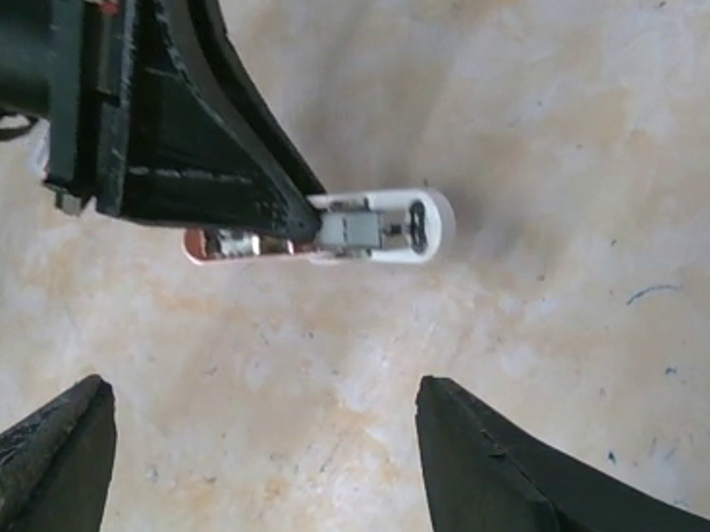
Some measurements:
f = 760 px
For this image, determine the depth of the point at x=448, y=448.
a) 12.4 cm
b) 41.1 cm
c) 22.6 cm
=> a)
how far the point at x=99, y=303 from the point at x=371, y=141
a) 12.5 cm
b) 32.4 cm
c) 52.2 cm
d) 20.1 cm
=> d)
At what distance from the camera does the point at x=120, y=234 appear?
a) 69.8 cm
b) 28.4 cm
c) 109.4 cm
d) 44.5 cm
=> d)
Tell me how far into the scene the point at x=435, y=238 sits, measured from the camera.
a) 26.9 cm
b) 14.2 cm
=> a)
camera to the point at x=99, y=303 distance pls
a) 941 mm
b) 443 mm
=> b)
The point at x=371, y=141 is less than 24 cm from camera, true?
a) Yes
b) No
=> b)
